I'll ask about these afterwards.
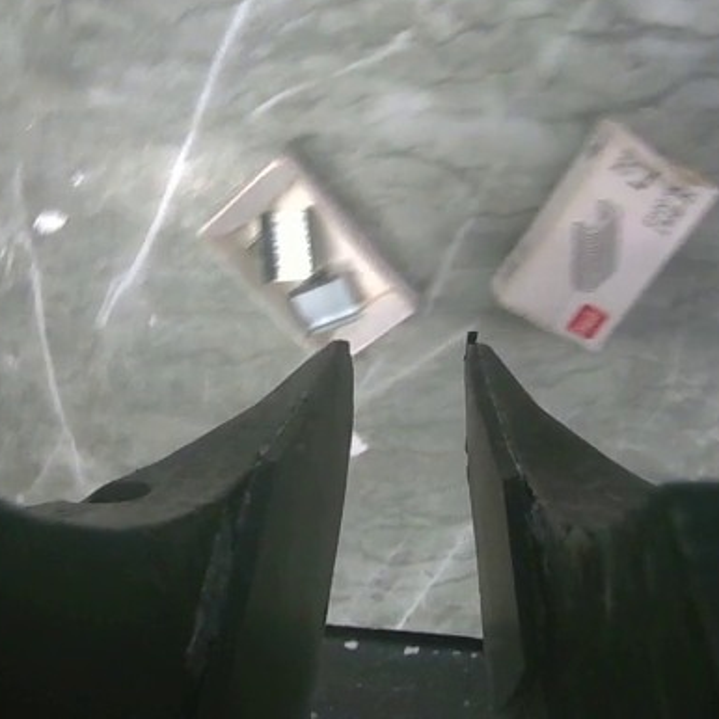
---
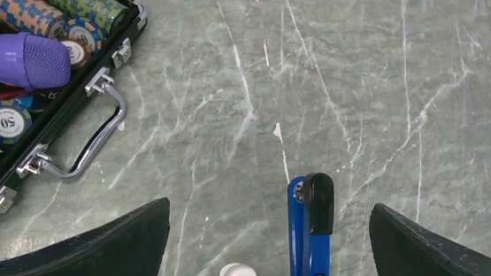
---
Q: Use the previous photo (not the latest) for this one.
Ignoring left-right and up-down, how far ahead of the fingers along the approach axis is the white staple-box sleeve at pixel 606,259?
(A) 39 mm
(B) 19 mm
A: A
